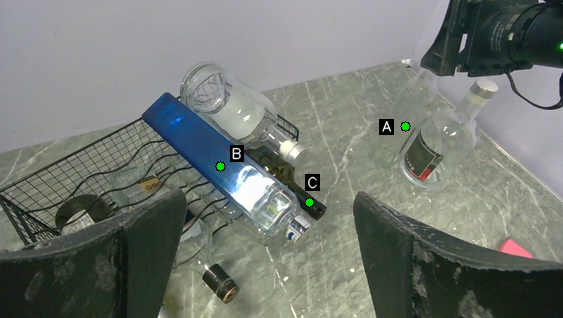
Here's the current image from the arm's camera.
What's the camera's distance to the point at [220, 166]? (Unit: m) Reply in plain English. I'd say 0.385 m.
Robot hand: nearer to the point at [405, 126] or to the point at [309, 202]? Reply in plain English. The point at [309, 202], it's closer.
